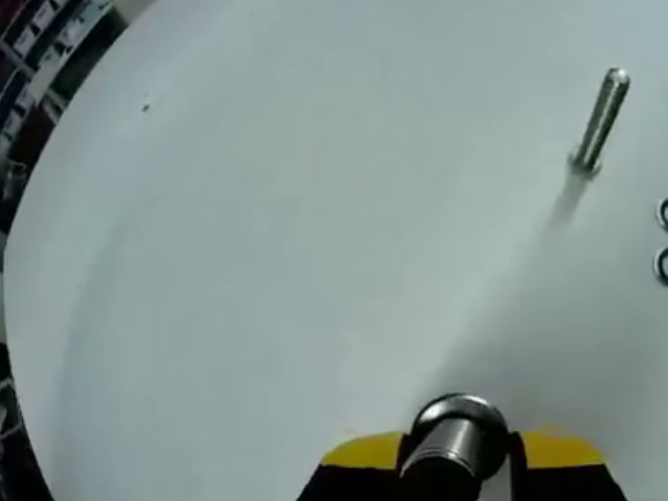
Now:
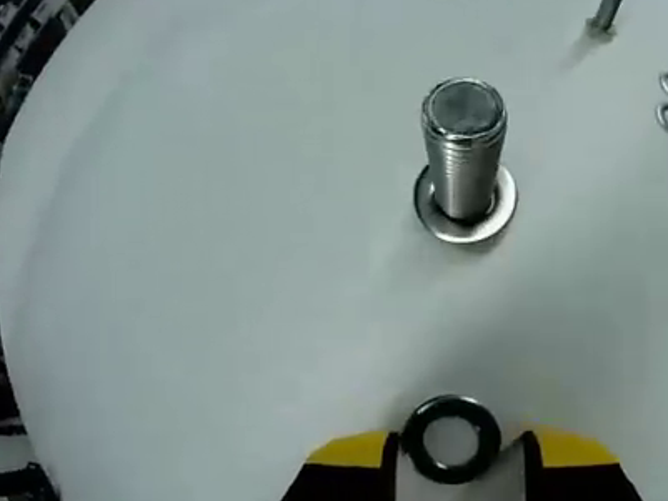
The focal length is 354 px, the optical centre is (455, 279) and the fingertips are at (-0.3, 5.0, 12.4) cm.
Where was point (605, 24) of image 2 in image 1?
[590, 160]
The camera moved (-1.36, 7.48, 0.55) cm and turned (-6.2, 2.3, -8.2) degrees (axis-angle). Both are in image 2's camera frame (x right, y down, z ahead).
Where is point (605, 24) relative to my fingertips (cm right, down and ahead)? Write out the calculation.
Match in image 1: (590, 160)
Lens distortion: too large to triangulate
Depth ~ 14.3 cm
Right of the camera ~ 8.2 cm
Down from the camera ~ -14.0 cm
Offset = (right, down, depth) - fingertips = (8.2, -14.0, 14.3) - (-0.3, 5.0, 12.4) = (8.5, -19.0, 1.9) cm
Between the fingers? no
